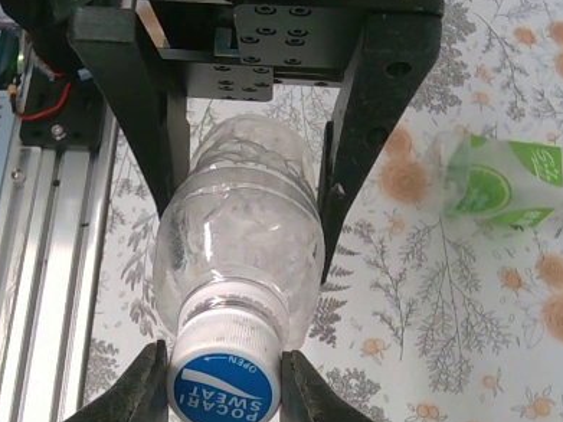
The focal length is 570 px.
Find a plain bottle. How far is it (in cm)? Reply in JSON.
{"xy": [239, 248], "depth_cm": 17.3}
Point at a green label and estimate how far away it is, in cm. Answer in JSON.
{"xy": [485, 196], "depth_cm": 43.4}
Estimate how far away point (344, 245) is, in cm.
47.0
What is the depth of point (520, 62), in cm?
54.1
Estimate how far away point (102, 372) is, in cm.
43.1
